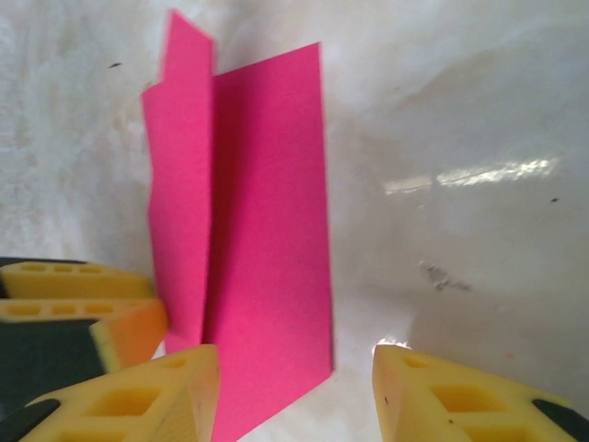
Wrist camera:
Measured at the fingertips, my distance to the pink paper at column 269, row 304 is 3.7 cm.
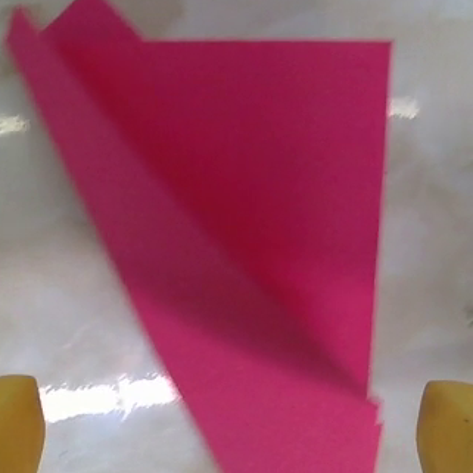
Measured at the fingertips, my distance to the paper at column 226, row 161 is 5.9 cm.
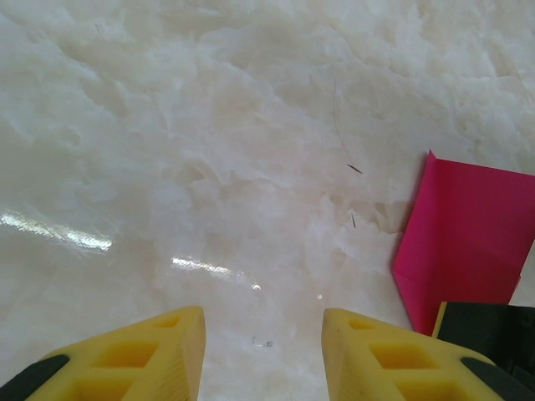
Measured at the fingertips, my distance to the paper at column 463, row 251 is 20.3 cm.
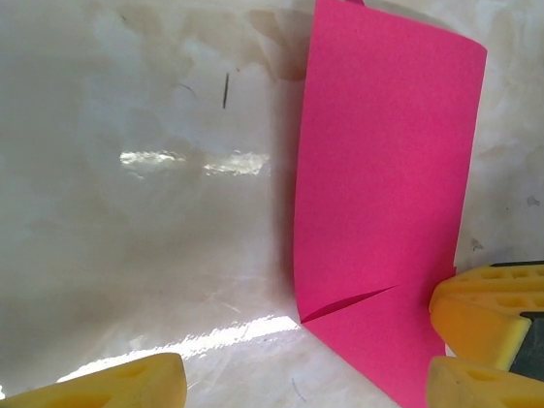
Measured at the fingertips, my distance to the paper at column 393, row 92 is 10.5 cm.
